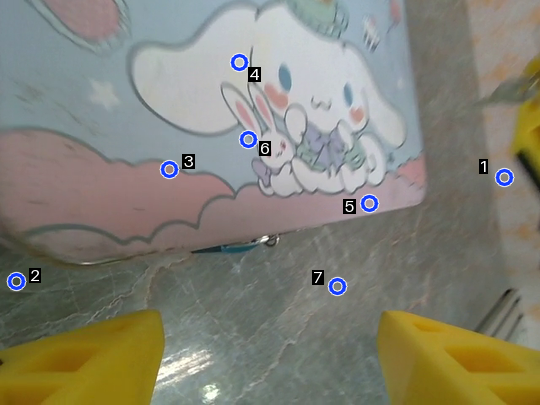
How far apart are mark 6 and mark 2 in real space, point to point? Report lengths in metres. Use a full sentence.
The vector from mark 6 to mark 2 has a length of 0.093 metres.
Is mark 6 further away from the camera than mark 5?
no
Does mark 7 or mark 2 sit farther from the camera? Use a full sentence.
Comparing mark 2 and mark 7, the more distant object is mark 7.
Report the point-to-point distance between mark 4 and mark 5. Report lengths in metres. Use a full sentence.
From mark 4 to mark 5 it is 0.071 metres.
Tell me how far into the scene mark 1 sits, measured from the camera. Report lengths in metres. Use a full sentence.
Mark 1 lies at roughly 0.566 metres from the camera.
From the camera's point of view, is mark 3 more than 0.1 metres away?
no
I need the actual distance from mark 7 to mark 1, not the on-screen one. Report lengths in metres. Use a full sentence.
The Euclidean distance from mark 7 to mark 1 measures 0.504 metres.
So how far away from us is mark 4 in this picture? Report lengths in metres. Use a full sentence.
The camera sees mark 4 at a depth of 0.088 metres.
